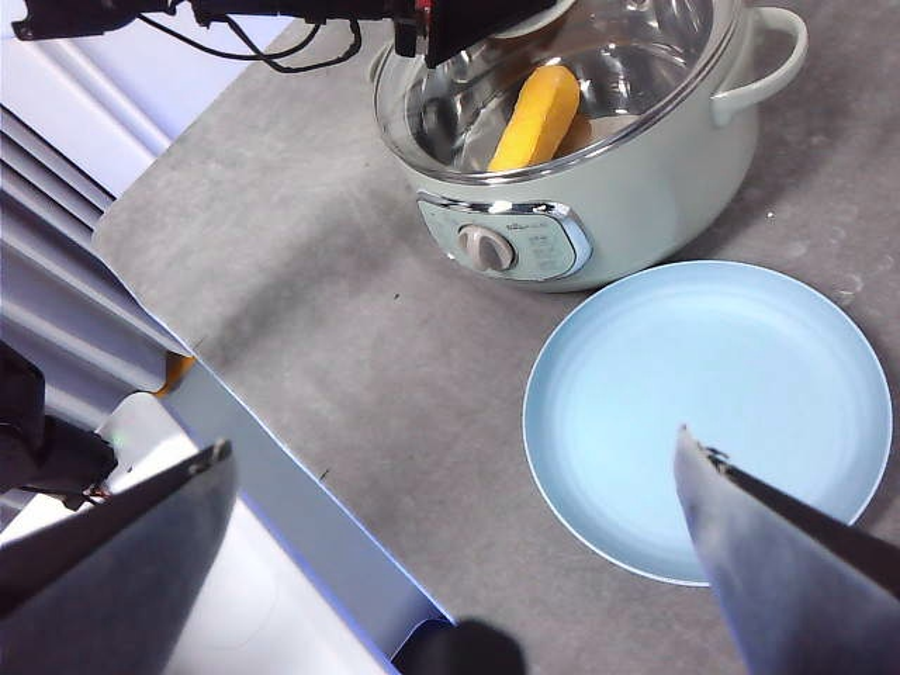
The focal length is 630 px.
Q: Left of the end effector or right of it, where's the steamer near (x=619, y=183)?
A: Right
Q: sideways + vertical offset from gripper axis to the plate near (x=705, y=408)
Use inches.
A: 5.8 in right, 4.3 in down
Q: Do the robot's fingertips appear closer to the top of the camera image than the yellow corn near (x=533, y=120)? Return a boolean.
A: False
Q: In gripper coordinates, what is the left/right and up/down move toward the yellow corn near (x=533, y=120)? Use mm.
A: 53 mm right, 51 mm up
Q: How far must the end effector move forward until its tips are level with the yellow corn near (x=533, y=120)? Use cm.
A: Approximately 37.1 cm
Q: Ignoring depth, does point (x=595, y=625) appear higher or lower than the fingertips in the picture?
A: Lower
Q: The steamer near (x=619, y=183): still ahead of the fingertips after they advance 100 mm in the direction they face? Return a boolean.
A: True
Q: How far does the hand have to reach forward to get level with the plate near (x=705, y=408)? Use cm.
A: Approximately 22.8 cm
